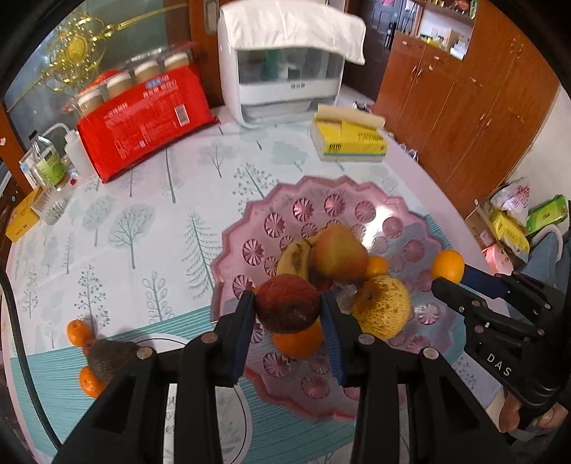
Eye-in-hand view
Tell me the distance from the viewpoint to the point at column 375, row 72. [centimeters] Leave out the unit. 195.9
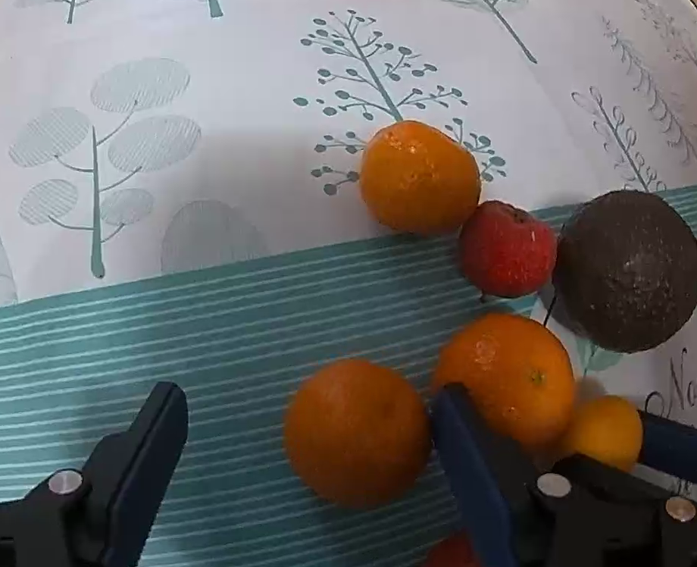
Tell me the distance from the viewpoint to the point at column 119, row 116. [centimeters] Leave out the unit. 16.6
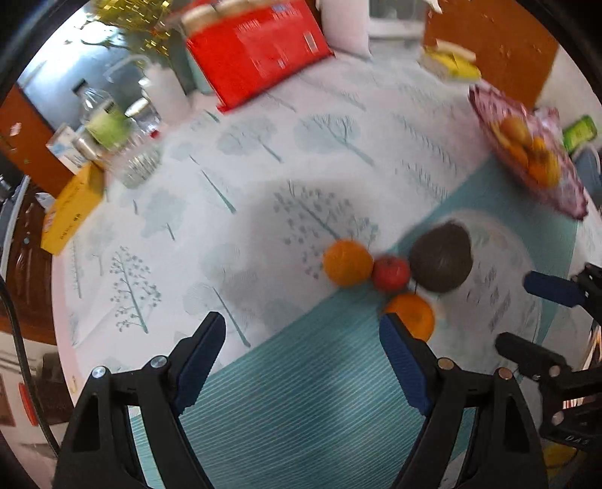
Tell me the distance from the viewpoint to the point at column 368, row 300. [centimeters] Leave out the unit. 19.7
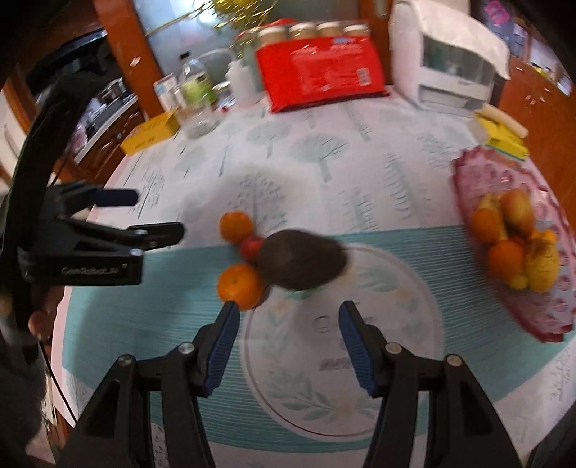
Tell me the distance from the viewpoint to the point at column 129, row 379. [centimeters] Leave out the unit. 4.9
